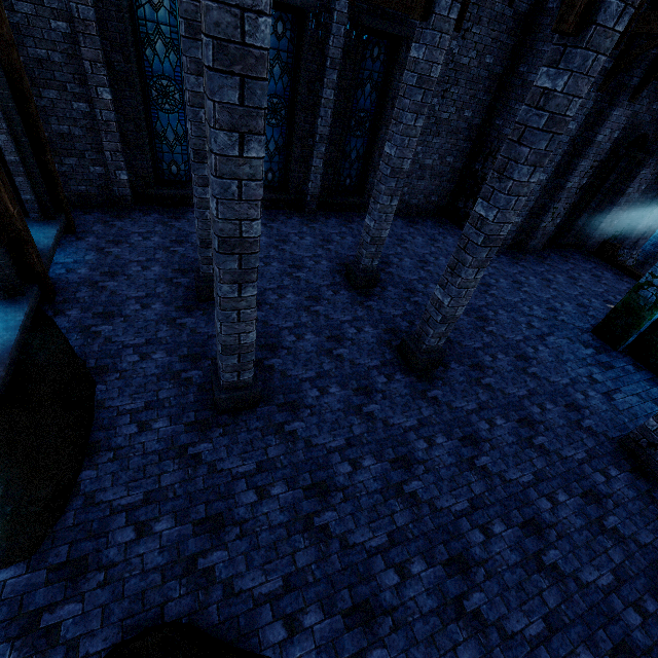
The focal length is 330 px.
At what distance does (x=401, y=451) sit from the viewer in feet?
18.4

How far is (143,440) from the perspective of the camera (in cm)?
493

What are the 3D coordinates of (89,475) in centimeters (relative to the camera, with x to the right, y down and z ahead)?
(-323, 198, 445)

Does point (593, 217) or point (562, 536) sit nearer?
point (562, 536)

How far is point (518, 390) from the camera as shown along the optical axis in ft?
23.9

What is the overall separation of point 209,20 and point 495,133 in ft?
42.6

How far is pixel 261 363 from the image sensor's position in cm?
648

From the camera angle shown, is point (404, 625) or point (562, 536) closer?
point (404, 625)

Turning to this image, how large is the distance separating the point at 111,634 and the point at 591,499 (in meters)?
7.09

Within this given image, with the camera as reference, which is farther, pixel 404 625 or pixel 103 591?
pixel 404 625

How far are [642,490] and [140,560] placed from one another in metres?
8.13

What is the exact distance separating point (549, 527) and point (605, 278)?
12.1m

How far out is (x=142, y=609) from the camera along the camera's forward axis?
11.7 feet

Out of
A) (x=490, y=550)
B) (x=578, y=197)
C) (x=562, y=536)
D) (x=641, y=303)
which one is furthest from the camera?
(x=578, y=197)

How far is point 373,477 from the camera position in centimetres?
517

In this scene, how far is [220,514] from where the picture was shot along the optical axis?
14.4 ft

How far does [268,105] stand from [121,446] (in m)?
10.0

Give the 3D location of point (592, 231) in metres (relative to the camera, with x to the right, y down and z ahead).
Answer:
(11.52, -4.25, 14.38)

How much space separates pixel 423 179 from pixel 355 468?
11926 mm

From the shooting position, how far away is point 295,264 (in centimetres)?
946

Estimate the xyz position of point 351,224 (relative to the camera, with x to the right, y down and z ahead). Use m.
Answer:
(0.83, -3.91, 12.32)

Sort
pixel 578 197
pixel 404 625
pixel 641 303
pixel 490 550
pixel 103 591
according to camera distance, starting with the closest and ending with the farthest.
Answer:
1. pixel 103 591
2. pixel 404 625
3. pixel 490 550
4. pixel 641 303
5. pixel 578 197

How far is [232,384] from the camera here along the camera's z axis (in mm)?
5199
